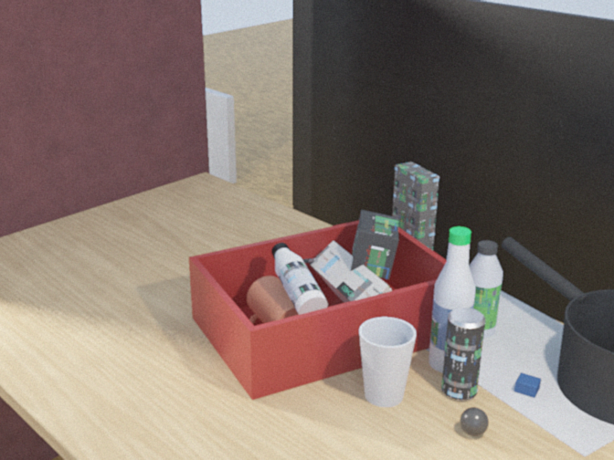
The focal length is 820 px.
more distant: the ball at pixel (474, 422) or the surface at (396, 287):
The surface at (396, 287)
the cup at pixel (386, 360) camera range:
116cm
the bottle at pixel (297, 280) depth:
128cm
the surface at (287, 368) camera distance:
123cm
